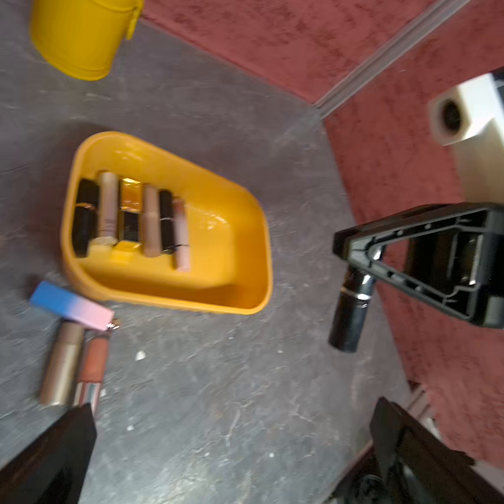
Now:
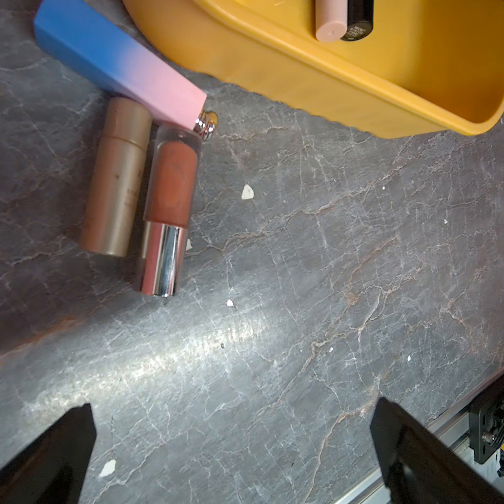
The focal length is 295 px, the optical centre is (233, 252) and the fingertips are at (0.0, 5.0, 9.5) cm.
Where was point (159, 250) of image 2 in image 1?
[85, 398]
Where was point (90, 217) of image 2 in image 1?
[46, 385]
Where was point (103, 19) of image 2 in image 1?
[62, 291]
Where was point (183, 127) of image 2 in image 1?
[100, 330]
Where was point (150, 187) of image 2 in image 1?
[82, 363]
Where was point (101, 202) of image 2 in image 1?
[54, 376]
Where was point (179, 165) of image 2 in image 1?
[98, 349]
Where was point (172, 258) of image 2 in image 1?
[93, 402]
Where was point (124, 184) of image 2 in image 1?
[67, 364]
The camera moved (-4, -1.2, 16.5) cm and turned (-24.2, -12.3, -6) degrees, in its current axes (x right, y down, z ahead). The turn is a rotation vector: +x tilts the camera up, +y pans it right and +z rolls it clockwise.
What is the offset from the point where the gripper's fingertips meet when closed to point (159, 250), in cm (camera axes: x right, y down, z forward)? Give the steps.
In image 1: (85, 398)
Lens distortion: small
Corrected for the turn = (85, 398) rotated by (24.2, 12.3, 6) degrees = (162, 247)
Disparity in x = 162 − 159 = 3 px, too small to triangulate
Depth by eye ≈ 13.9 cm
Right of the camera = (x − centre x) × depth / focal length = (159 − 233) × 13.9 / 295 = -3.5 cm
Down from the camera = (y − centre y) × depth / focal length = (250 − 252) × 13.9 / 295 = -0.1 cm
Offset = (right, down, depth) − fingertips = (-3.5, -0.1, 13.9) − (0.0, 5.0, 9.5) = (-3.5, -5.1, 4.4) cm
Between the fingers? no
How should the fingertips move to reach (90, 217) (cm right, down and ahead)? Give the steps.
In image 1: (46, 385)
Lens distortion: small, but non-square pixels can throw off triangulation
Depth by eye ≈ 12.8 cm
Right of the camera = (x − centre x) × depth / focal length = (90 − 233) × 12.8 / 295 = -6.2 cm
Down from the camera = (y − centre y) × depth / focal length = (217 − 252) × 12.8 / 295 = -1.5 cm
Offset = (right, down, depth) − fingertips = (-6.2, -1.5, 12.8) − (0.0, 5.0, 9.5) = (-6.2, -6.5, 3.3) cm
Between the fingers? no
